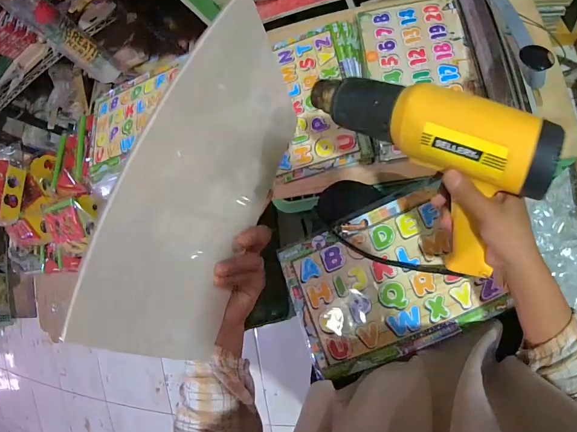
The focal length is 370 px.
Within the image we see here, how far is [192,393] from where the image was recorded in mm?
376

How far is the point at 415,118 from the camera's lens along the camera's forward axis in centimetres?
28.6

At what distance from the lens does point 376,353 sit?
0.48 metres

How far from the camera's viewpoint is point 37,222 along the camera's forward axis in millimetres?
1127

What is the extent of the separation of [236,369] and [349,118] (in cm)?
28.5

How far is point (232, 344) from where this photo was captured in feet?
1.29

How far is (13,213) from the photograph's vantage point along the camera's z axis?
3.465ft

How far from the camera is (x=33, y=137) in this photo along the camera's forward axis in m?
1.21

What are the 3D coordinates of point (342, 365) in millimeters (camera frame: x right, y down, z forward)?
(73, 213, 495)

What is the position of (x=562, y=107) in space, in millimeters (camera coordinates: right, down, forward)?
(480, -201, 508)

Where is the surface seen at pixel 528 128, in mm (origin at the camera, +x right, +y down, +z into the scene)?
(185, -70, 241)

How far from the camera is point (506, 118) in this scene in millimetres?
249

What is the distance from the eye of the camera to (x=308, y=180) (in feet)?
2.22

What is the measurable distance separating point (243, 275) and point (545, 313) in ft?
0.99
